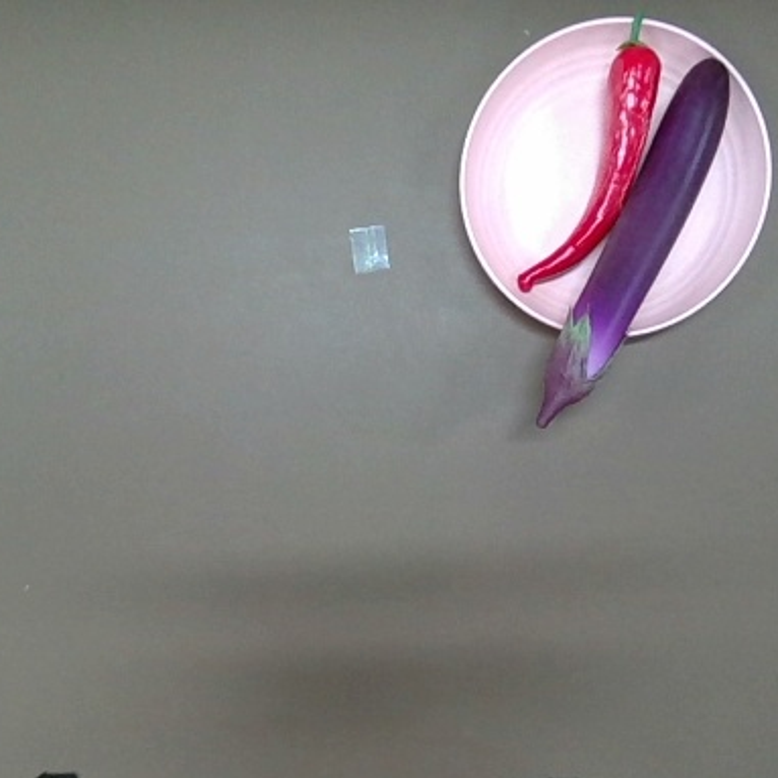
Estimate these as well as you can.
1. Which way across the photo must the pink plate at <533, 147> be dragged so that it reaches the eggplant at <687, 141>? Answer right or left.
right
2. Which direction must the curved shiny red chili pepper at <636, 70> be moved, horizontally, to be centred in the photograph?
left
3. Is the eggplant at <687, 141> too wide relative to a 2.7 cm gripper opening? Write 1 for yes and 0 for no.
1
